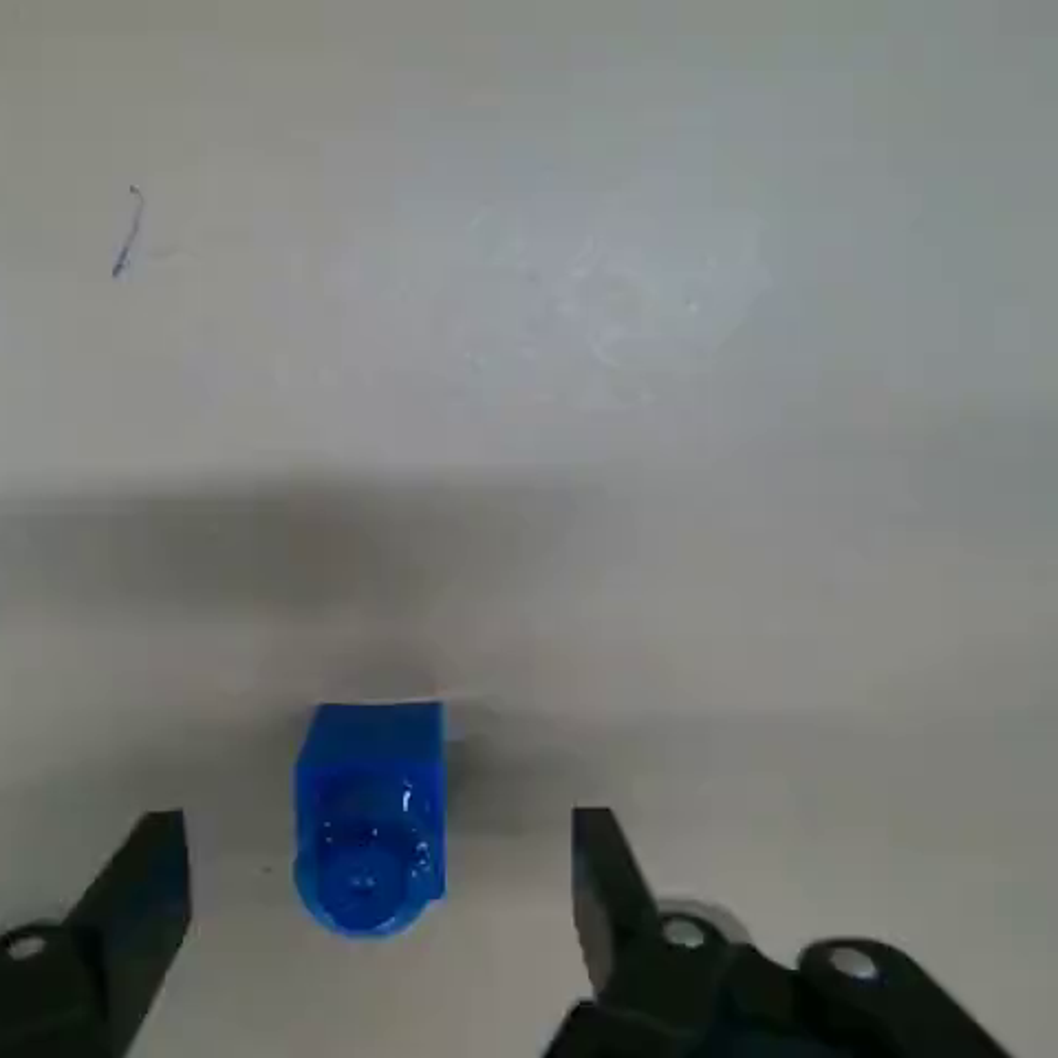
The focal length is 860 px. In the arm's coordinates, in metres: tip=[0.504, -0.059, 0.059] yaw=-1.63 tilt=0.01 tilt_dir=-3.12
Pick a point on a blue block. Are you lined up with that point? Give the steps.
Blue block: at (369, 869)
Spot straight below the gripper: (385, 831)
Error right in the picture ≈ -0.003 m
Error up in the picture ≈ -0.005 m
Picture right, in the arm's axes = (cos(yaw), sin(yaw)) = (cos(-1.63), sin(-1.63)) = (-0.059, -0.998)
Picture up, in the arm's axes = (-sin(yaw), cos(yaw)) = (0.998, -0.059)
Move = error right × picture right + error up × picture up = -0.003 × (-0.059, -0.998) + (-0.005) × (0.998, -0.059) = (-0.005, 0.003) m
New position = tip + move = (0.504, -0.059) + (-0.005, 0.003) = (0.499, -0.056) m
Distance to move = √((-0.005)² + 0.003²) = 0.006 m
Lined up (within 0.02 m)? 0.006 < 0.02, so yes
